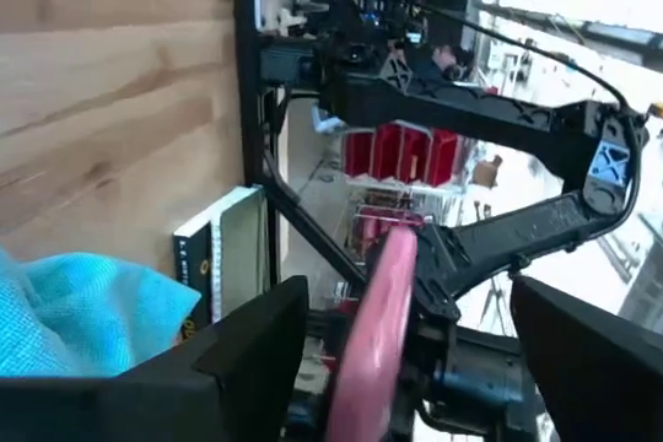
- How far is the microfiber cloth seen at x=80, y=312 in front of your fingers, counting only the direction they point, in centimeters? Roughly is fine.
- ~9 centimeters
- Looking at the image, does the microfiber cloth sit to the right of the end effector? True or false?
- False
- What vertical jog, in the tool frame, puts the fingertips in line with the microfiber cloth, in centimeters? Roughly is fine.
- Down by 6 centimeters
